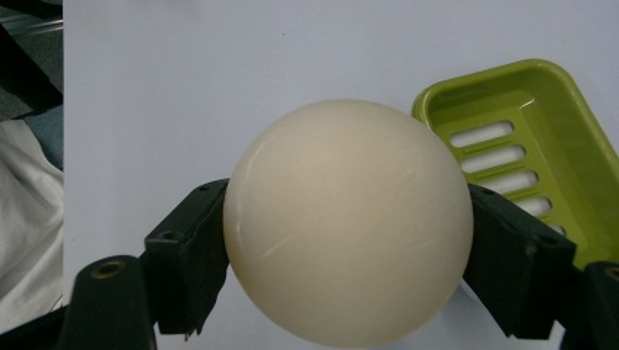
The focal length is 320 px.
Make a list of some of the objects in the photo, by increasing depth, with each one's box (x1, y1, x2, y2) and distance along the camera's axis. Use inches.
green plastic soap dish: [412, 60, 619, 268], 7.8 in
white cloth: [0, 121, 64, 332], 11.9 in

